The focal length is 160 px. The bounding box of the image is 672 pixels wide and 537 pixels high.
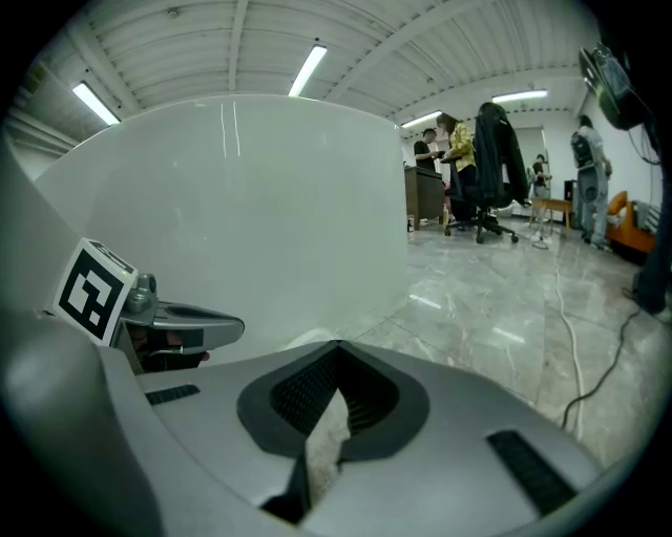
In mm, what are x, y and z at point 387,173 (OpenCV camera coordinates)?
(144, -258, 392)

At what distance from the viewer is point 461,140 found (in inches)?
41.92

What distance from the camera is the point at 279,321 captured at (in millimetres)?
328

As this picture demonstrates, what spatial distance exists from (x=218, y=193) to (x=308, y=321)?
0.323 m

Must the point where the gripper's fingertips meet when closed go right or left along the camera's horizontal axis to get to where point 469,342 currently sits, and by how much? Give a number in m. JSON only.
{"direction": "right", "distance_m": 0.311}

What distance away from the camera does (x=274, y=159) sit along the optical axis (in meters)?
0.250

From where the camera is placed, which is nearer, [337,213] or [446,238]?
[337,213]

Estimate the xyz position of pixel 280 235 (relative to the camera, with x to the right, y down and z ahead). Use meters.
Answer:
(-0.107, -0.059, 0.293)

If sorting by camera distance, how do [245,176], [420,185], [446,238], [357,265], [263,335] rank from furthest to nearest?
[420,185], [446,238], [357,265], [263,335], [245,176]

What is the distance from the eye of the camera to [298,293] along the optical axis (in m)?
0.338

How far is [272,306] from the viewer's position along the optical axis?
0.314 metres

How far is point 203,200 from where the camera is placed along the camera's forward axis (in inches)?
8.14

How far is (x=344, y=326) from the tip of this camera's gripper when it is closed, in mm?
332

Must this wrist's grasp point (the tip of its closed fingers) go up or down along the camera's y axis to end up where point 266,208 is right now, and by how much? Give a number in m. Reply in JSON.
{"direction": "up", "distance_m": 0.160}

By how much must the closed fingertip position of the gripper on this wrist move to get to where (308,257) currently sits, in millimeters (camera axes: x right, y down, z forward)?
(-53, -71, 225)

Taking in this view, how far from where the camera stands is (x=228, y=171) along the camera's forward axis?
0.216 meters

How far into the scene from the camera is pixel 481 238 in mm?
940

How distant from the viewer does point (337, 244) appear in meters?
0.360

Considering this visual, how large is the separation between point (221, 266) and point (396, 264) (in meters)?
0.464

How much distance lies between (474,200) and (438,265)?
88.8 centimetres

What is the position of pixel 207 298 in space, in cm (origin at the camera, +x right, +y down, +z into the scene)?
(-23.9, 6.0, 24.3)

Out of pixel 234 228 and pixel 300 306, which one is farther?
pixel 300 306

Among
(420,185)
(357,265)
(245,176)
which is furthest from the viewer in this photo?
(420,185)

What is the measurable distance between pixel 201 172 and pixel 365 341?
47.8 centimetres

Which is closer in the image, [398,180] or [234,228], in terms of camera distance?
[234,228]

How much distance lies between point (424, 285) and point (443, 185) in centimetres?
216.5

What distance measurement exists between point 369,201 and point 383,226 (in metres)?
0.083
